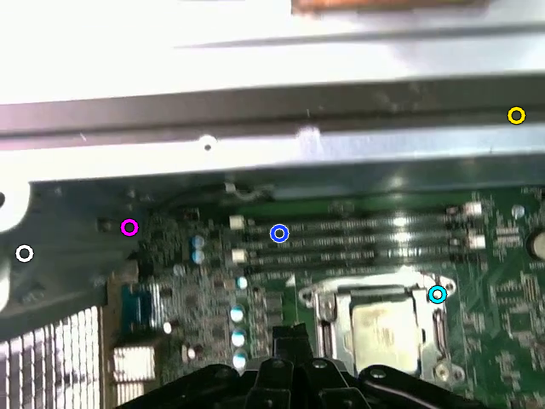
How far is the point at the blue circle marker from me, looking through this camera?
221 millimetres from the camera.
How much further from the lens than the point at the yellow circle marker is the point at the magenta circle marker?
87 millimetres behind.
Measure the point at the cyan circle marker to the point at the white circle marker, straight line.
My estimate is 217 millimetres.
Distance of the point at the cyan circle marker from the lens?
Maybe 215 millimetres.
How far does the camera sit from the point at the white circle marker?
I'd estimate 97 millimetres.
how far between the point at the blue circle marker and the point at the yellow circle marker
It comes to 158 millimetres.
